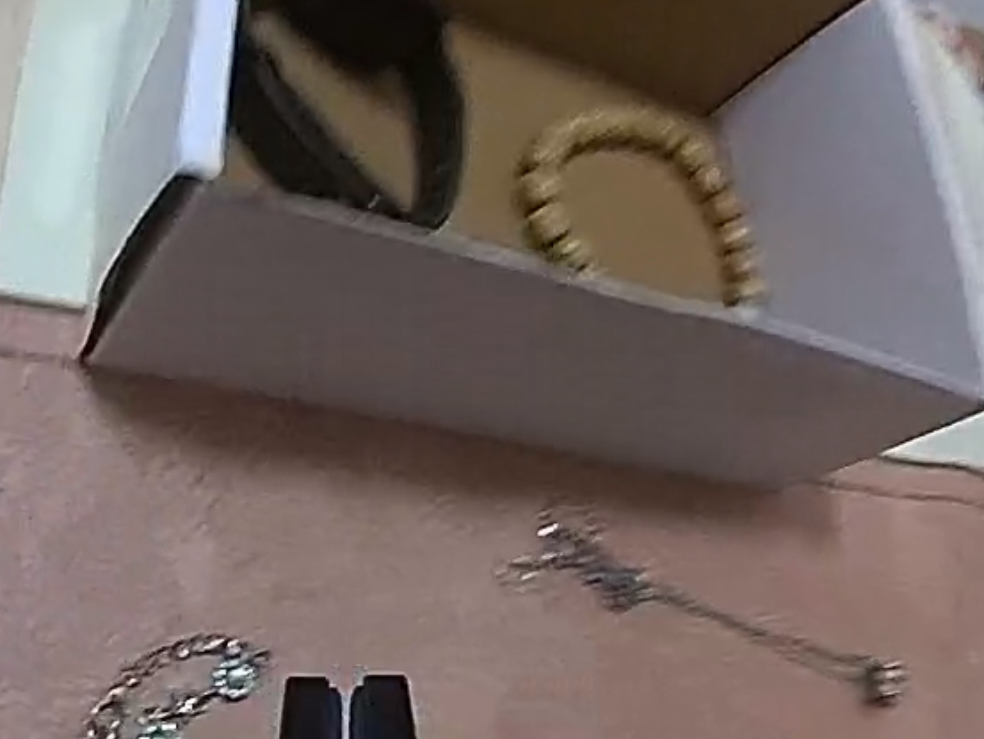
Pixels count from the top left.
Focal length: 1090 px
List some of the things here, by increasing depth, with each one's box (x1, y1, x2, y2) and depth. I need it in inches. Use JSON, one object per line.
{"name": "silver necklace", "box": [504, 513, 909, 707], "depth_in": 9.1}
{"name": "wooden bead bracelet", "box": [516, 107, 763, 310], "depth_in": 11.0}

